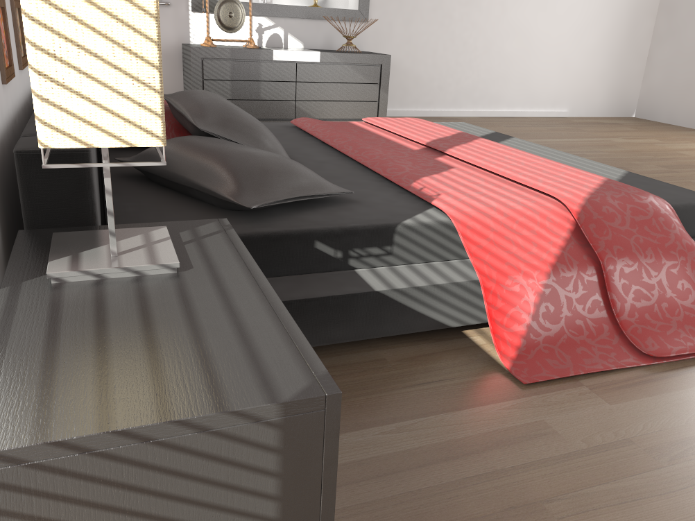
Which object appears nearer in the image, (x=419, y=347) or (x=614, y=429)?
(x=614, y=429)

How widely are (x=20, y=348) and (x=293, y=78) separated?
4.61 metres

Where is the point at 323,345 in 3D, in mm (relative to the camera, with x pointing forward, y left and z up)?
(1690, 66, -234)

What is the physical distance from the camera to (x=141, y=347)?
31.2 inches

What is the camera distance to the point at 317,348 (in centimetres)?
167

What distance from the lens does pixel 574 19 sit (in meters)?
6.51

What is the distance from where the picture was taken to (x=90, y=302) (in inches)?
35.6

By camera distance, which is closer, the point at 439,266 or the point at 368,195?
the point at 439,266

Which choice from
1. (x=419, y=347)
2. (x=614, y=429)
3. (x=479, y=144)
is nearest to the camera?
(x=614, y=429)

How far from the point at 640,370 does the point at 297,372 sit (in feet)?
4.11

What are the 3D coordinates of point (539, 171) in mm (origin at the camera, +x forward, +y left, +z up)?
(2281, -712, 332)

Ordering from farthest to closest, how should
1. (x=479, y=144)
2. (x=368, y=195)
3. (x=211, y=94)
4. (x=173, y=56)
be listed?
(x=173, y=56) > (x=479, y=144) > (x=211, y=94) > (x=368, y=195)

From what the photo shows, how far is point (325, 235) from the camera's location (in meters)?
1.66

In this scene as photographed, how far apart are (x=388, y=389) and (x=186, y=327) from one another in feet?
2.50

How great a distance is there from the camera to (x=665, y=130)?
6334mm

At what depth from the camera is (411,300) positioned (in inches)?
64.3

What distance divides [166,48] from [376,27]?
6.31 feet

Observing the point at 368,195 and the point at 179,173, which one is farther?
the point at 368,195

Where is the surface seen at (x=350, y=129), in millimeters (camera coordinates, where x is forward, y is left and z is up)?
(3097, -16, 659)

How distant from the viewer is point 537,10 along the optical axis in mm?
6313

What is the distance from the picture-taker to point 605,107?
7.07 m

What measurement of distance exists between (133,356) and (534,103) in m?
6.62

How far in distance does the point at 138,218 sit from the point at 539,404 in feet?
3.72
